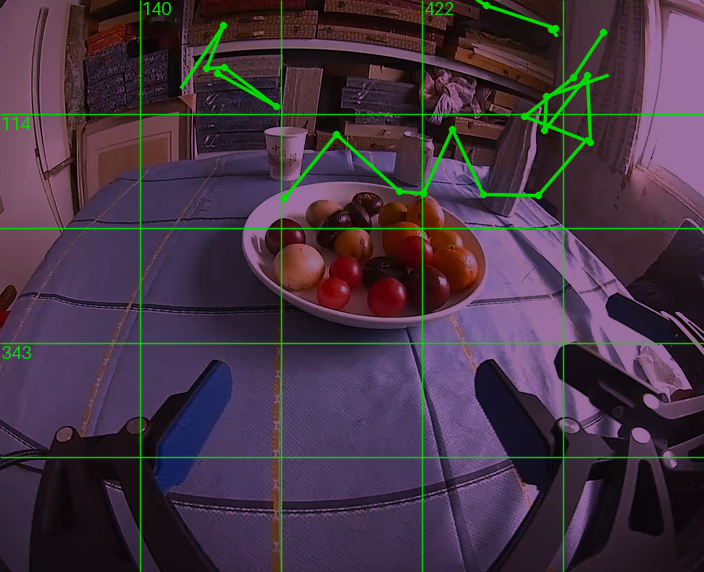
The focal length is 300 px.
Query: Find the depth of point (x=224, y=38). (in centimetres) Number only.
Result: 81.4
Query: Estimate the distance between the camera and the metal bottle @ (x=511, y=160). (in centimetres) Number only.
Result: 41.6
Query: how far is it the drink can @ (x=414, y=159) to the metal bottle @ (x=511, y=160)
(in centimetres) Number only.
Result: 17.0
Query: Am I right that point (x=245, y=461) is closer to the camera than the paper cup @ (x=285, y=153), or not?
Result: Yes
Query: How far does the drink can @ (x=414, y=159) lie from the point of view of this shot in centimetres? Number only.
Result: 47.4
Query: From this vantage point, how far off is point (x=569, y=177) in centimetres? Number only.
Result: 125.3
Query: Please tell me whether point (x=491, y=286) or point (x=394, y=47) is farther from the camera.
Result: point (x=394, y=47)
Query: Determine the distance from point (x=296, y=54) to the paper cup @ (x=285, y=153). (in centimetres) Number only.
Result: 105.8
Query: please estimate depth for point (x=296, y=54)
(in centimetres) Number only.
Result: 104.9
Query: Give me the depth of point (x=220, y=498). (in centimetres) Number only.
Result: 13.3
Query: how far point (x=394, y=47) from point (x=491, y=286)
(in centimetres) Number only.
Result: 122.3
